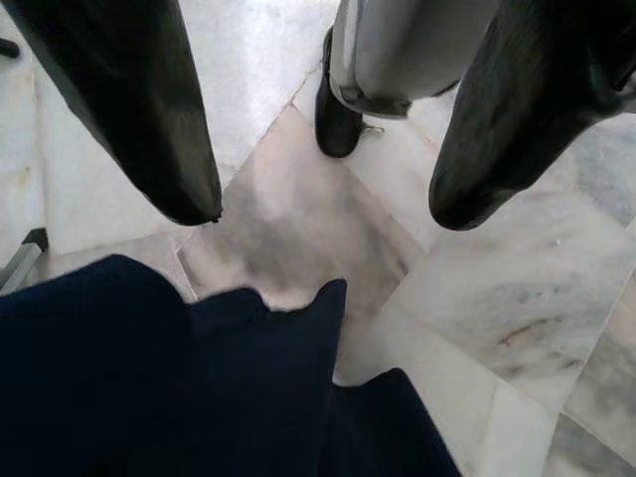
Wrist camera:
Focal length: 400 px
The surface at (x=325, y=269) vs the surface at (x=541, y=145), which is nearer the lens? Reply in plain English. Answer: the surface at (x=541, y=145)
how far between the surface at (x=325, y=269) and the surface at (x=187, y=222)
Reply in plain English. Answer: It comes to 52 cm.
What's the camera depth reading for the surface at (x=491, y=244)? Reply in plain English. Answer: 62 cm or so.
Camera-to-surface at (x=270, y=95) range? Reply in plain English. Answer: Depth: 59 cm.
